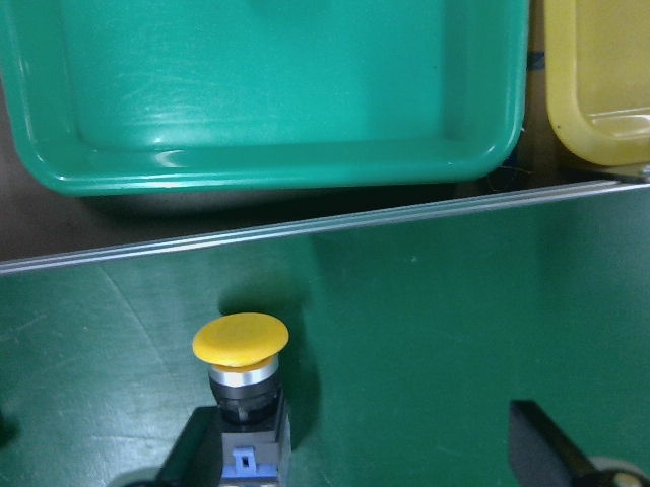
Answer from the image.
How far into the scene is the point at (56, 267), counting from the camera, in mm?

Approximately 206 mm

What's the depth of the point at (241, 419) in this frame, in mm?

Approximately 188 mm

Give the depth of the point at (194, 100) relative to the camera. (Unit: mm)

Approximately 250 mm

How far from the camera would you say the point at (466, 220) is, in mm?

Approximately 199 mm

